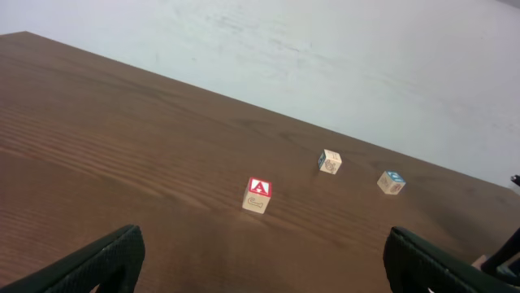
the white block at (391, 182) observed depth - 464 millimeters.
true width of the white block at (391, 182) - 42 millimeters.
